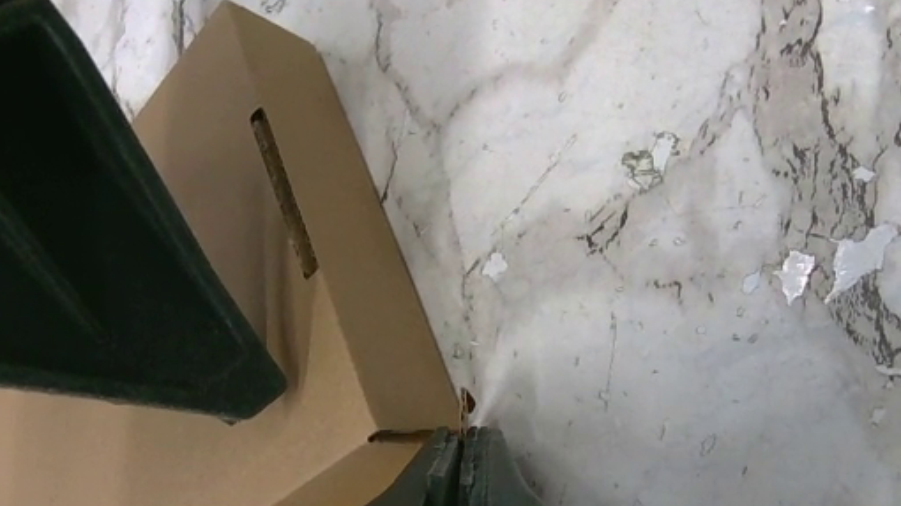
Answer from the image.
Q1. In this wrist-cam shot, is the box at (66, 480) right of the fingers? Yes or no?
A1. No.

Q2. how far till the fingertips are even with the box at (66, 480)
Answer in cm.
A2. 2.4cm.

